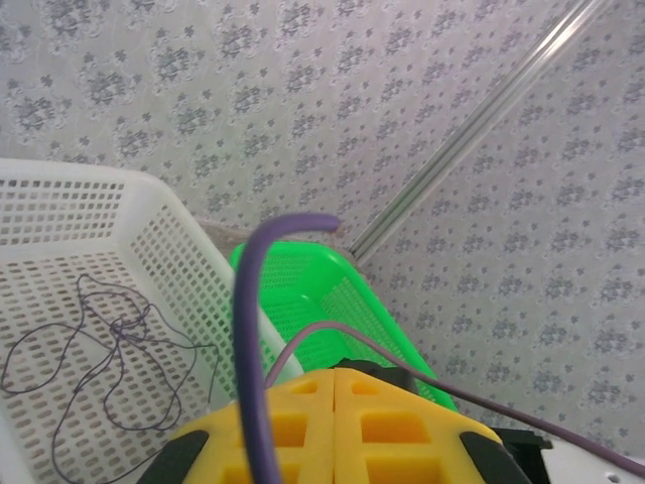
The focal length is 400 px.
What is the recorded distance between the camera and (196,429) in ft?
0.212

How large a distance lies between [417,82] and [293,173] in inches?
11.05

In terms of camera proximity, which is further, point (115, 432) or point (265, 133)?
point (265, 133)

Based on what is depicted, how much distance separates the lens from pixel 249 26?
1.682 feet

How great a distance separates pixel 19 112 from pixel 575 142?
87.7 cm

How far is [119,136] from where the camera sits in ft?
1.778

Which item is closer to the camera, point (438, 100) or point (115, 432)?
point (115, 432)

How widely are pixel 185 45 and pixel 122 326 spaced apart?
352 mm

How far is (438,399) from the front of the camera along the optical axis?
1.936 feet

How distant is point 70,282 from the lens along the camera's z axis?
0.448 meters

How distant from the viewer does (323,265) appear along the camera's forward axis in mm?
695

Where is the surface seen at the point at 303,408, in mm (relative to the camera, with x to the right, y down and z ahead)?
(-4, 30, 71)

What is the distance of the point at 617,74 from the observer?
2.309 ft

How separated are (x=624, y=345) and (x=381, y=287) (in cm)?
49.8

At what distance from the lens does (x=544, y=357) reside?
2.371 ft

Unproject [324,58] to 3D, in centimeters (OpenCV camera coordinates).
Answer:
(-0.5, -27.9, 59.8)

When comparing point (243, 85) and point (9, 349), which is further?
point (243, 85)

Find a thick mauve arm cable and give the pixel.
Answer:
[253, 334]
